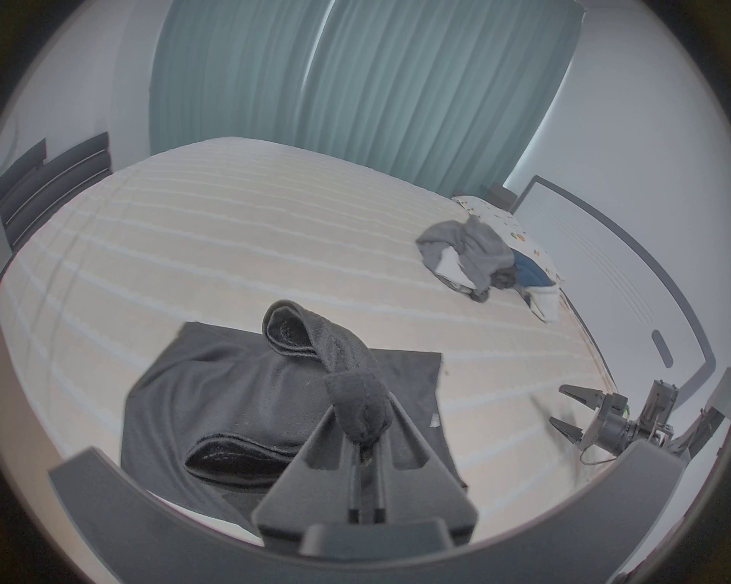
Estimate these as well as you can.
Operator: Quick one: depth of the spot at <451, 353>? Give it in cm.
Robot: That's 29.7 cm.
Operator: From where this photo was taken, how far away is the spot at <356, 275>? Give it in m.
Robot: That's 0.350 m.
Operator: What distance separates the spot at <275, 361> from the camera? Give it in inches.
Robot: About 7.4 in.
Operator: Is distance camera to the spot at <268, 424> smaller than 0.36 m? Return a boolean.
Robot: True
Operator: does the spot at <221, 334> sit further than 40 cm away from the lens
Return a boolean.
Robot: False
